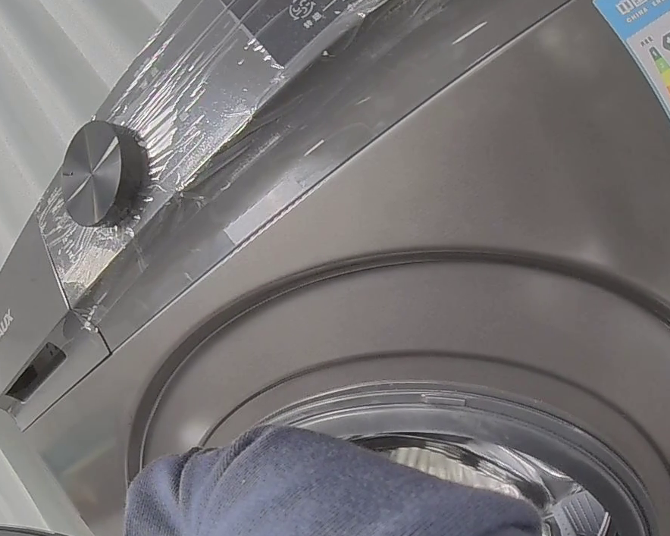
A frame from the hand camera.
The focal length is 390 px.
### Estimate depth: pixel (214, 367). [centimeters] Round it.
I'd say 22 centimeters.

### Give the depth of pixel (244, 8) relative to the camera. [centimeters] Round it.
About 16 centimeters.

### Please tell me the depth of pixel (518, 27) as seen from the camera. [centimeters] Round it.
Somewhere near 14 centimeters.

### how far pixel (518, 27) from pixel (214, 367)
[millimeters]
The distance is about 221 millimeters.

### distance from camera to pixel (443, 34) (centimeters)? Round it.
That's 15 centimeters.

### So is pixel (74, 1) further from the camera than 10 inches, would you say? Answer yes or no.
Yes.

